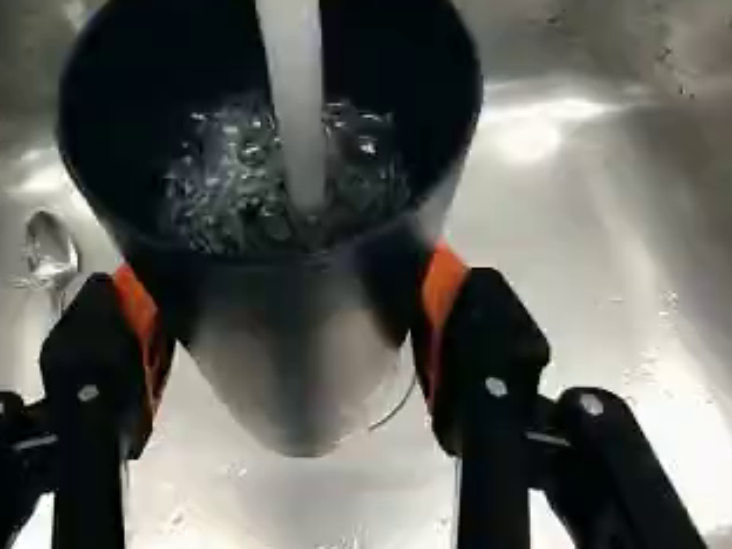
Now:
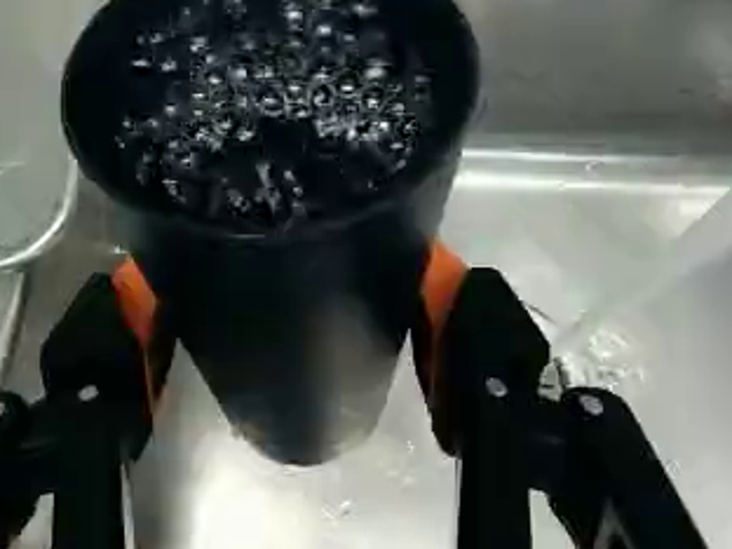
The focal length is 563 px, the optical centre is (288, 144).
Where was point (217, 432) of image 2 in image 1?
hidden
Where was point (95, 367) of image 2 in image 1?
on the gripper
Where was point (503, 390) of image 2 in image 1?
on the gripper
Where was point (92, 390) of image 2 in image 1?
on the gripper
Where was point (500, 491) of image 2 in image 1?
on the gripper
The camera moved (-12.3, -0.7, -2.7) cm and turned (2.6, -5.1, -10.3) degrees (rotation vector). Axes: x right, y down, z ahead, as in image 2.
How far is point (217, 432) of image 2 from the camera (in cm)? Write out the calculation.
Same point in image 1: hidden, so can't triangulate
Depth ≈ 40.8 cm
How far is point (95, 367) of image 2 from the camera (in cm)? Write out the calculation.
Same point in image 1: it moves with the camera, so can't triangulate
Depth ≈ 12.3 cm
